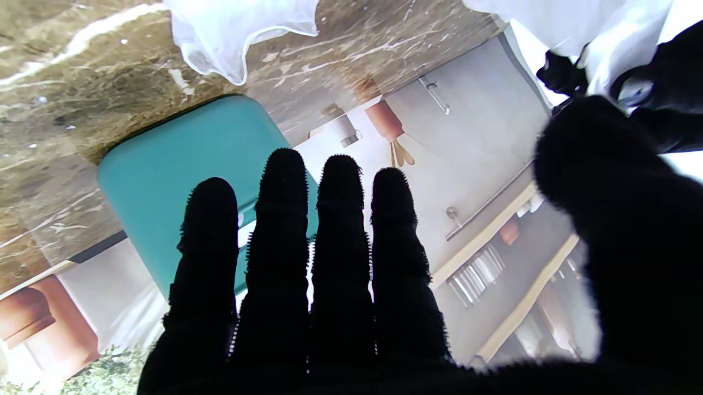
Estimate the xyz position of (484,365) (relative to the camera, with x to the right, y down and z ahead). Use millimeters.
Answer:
(337, 398, 701)

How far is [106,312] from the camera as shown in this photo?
49.2 centimetres

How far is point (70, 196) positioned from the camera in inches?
10.35

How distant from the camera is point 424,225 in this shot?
0.725 meters

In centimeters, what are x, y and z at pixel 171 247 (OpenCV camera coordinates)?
(-12.3, 3.7, 21.7)

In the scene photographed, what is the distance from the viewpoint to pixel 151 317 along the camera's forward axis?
0.516m

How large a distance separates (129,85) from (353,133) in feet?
1.887

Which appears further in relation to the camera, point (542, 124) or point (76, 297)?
point (542, 124)

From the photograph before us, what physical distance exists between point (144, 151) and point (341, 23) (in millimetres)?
193

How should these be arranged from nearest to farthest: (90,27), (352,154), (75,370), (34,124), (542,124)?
(90,27) < (34,124) < (75,370) < (352,154) < (542,124)

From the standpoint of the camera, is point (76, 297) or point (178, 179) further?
point (76, 297)

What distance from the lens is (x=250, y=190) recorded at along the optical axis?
0.776 feet

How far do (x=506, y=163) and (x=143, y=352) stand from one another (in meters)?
0.954

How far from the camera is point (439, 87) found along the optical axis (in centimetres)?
83.4

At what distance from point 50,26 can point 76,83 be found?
0.134 ft

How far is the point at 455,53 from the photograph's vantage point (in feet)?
2.321

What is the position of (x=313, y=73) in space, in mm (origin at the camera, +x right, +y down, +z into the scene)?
(-31, -136, 330)

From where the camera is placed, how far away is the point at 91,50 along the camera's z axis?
0.468ft

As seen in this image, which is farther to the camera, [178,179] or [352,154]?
[352,154]

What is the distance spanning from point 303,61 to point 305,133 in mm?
298

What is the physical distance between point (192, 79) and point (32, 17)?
10.1 centimetres

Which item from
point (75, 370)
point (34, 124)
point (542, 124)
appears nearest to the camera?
point (34, 124)

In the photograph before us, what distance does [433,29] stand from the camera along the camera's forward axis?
0.436 meters
